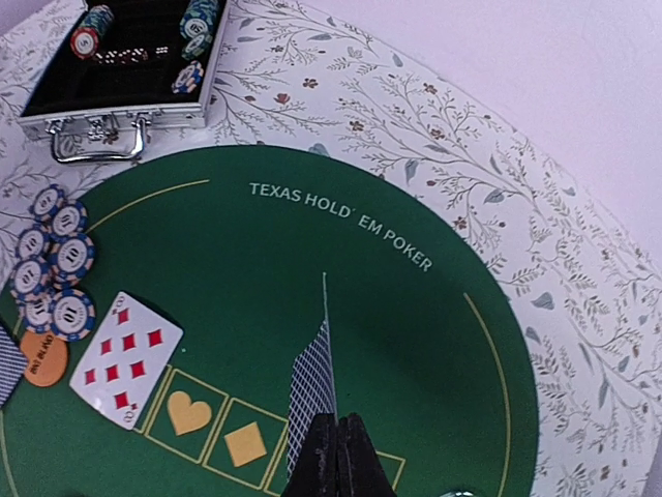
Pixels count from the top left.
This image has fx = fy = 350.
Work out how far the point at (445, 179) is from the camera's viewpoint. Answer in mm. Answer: about 330 mm
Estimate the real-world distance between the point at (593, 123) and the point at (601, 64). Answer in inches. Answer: about 3 in
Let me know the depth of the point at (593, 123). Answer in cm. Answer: about 32 cm
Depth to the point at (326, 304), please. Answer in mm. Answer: about 258 mm
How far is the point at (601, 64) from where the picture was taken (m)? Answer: about 0.26 m
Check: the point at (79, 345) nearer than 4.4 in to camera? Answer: no
